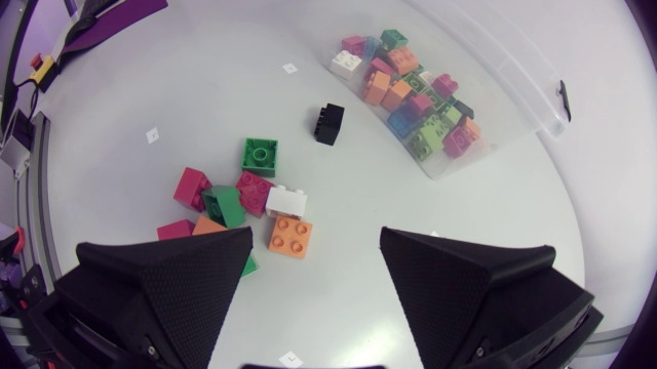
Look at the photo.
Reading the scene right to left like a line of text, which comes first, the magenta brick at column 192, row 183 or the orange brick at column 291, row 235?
The orange brick
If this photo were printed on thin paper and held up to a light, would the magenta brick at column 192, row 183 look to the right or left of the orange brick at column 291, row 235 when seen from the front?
Left
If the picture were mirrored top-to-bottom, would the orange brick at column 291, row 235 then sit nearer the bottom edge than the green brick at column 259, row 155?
No
